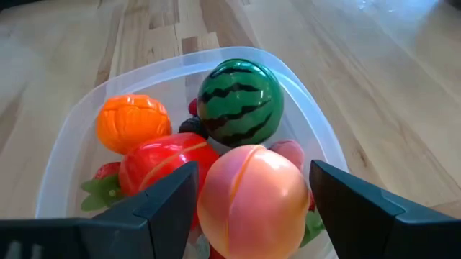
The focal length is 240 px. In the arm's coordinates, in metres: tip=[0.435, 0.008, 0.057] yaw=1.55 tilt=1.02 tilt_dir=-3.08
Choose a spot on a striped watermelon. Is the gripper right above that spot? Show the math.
Striped watermelon: pixel (240, 94)
Going straight down, the gripper lands at: (256, 170)
Error right in the image ≈ -0.006 m
Error up in the image ≈ 0.047 m
Image right, in the arm's axes = (cos(yaw), sin(yaw)) = (cos(1.55), sin(1.55)) = (0.021, 1.000)
Image up, in the arm's axes = (-sin(yaw), cos(yaw)) = (-1.000, 0.021)
Move = error right × image right + error up × image up = -0.006 × (0.021, 1.000) + 0.047 × (-1.000, 0.021) = (-0.047, -0.005) m
Goal = tip + move = (0.435, 0.008) + (-0.047, -0.005) = (0.388, 0.003) m
Distance to move = √((-0.047)² + (-0.005)²) = 0.047 m
Lined up (within 0.02 m)? 0.047 ≥ 0.02, so no
